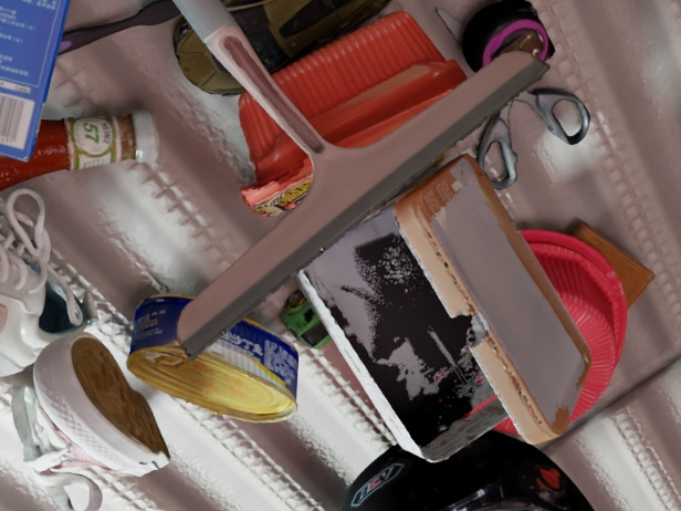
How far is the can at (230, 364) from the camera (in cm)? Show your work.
Opposite edges: (132, 329), (297, 391)
Physical size ≈ 13.3 cm
Apparent size = √((297 - 132)² + (391 - 329)²) = 176 px
Focal length ≈ 1010 px
Distance from the camera = focal length · physical size / apparent size = 1010 · 13.3 / 176 = 76.3 cm
